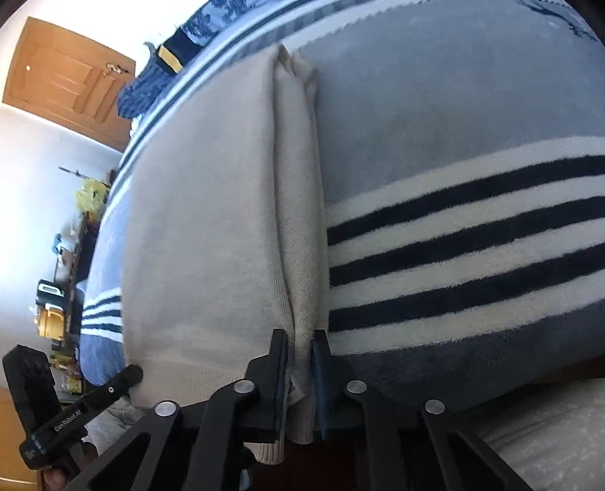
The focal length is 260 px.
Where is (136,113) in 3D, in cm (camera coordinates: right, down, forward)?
(-74.2, -62.7, 86.6)

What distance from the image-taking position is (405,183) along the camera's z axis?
0.127 metres

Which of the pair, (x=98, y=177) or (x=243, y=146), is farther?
(x=98, y=177)

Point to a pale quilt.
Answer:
(550, 433)

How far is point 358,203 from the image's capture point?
0.139m

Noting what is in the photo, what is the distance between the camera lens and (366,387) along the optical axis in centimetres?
7.3

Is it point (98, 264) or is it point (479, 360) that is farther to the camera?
point (98, 264)

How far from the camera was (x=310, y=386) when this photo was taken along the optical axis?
0.110m

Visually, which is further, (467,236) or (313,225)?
(313,225)

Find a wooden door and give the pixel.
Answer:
(68,84)

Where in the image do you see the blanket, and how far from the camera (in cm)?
[467, 130], 11.2 cm

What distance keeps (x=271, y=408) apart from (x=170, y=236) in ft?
0.526

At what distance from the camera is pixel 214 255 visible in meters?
0.153

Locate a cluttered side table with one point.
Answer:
(52, 308)

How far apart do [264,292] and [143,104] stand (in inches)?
46.69

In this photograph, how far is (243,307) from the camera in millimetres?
135

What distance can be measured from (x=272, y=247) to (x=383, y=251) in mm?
56

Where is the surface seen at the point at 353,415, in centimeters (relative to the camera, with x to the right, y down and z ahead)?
(1.6, 5.2, 6.4)

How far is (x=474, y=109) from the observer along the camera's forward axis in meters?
0.111

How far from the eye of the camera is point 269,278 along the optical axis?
12.2 cm

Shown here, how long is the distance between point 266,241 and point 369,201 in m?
0.060
